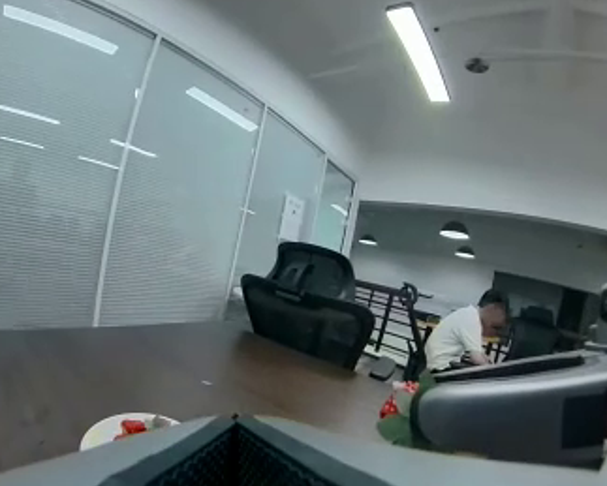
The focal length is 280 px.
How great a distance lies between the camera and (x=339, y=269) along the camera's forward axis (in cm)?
94.2

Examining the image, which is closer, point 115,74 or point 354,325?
point 354,325

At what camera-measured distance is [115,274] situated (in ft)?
4.795

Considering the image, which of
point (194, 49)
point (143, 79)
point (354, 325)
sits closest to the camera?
point (354, 325)

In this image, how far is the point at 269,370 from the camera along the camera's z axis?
0.658m

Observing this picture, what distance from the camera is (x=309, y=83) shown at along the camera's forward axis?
294.0 cm

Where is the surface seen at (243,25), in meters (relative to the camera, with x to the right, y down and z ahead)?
(-0.417, -1.917, 2.152)

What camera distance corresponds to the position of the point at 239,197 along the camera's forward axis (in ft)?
7.377

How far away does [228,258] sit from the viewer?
220.6 centimetres

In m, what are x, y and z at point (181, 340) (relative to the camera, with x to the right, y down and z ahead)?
(-0.325, 0.268, 0.691)

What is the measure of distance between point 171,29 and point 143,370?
7.292 ft

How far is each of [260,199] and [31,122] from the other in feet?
5.804

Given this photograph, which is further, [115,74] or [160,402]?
[115,74]

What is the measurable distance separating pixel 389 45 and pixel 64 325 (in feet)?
12.688

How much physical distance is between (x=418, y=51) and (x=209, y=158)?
1818mm

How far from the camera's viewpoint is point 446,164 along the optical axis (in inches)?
136.88

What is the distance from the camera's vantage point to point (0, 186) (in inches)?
35.59

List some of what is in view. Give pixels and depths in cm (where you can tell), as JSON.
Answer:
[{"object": "person", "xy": [459, 334]}, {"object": "plate", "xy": [100, 436], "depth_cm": 24.0}]
